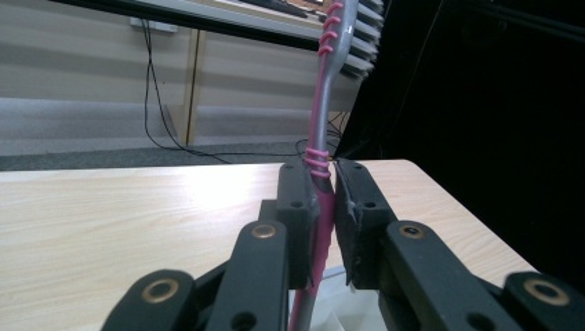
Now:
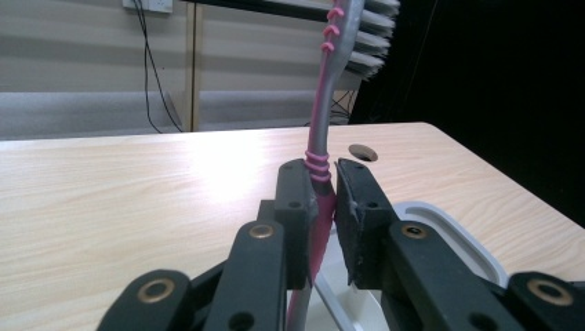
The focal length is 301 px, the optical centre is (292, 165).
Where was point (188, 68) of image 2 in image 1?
[188, 83]
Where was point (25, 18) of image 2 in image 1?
[34, 30]
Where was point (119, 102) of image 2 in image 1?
[117, 112]
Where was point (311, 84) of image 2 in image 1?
[304, 104]
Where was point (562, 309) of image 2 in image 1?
on the gripper
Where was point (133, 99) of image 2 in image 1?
[131, 108]
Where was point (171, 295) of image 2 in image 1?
on the gripper
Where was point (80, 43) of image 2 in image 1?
[85, 55]
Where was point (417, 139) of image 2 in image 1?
[398, 177]
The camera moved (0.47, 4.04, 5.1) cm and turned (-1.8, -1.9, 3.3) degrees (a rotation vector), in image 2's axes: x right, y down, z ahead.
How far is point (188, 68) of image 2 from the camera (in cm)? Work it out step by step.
In image 1: (188, 83)
Lens distortion: small
Corrected for the turn = (188, 83) rotated by (1.8, 1.9, -3.3) degrees = (193, 80)
Parallax in y = 80 - 68 = 12 px
Pixels from centre = 80 - 165 = -85 px
Depth = (focal length · move down - pixels from centre · move ahead) / parallax = (301 · 4.04 - (-85) · 5.1) / 12 = (1216.04 - (-433.5)) / 12 = 1649.54 / 12 = 137.5 cm
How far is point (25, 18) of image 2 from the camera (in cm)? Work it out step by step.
In image 1: (34, 30)
Lens distortion: small
Corrected for the turn = (34, 30) rotated by (1.8, 1.9, -3.3) degrees = (40, 37)
Parallax in y = 37 - 18 = 19 px
Pixels from centre = 37 - 165 = -128 px
Depth = (focal length · move down - pixels from centre · move ahead) / parallax = (301 · 4.04 - (-128) · 5.1) / 19 = (1216.04 - (-652.8)) / 19 = 1868.84 / 19 = 98.4 cm
